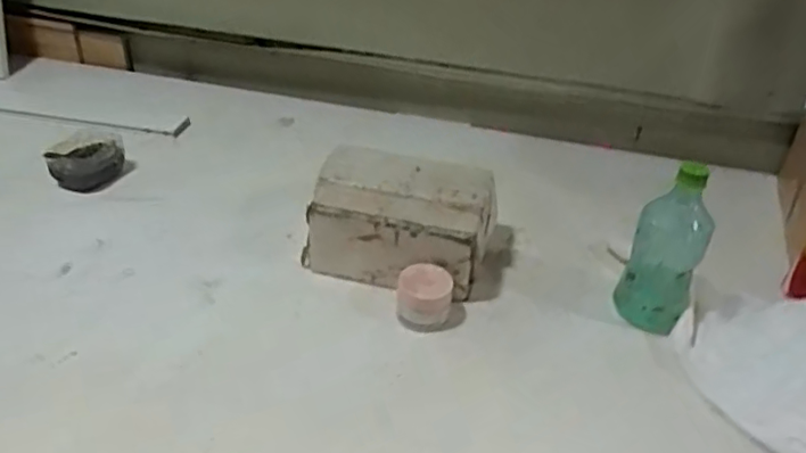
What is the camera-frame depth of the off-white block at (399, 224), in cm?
84.0
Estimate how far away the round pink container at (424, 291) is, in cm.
76.1
